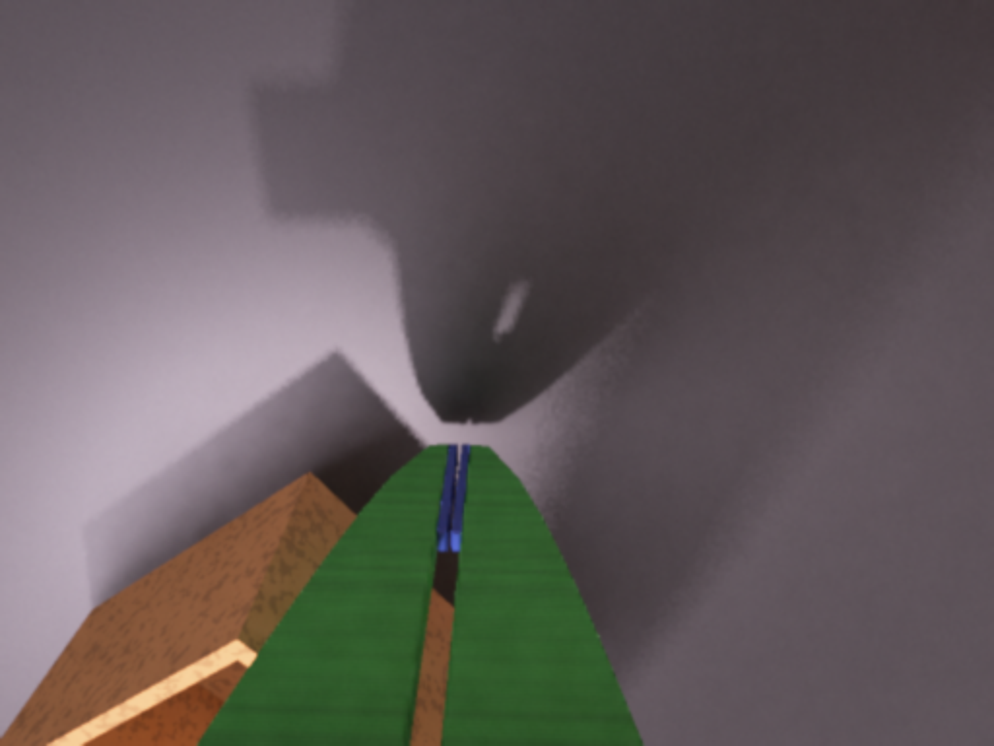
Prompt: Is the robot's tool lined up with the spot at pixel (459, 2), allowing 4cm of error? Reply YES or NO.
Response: NO.

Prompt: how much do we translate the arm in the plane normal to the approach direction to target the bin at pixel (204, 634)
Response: Left 5cm, then down 2cm.

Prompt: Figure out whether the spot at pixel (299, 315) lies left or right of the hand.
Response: Left.

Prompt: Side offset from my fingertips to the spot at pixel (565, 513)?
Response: Right 3cm.

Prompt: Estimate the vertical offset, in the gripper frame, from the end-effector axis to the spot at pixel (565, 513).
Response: Down 3cm.

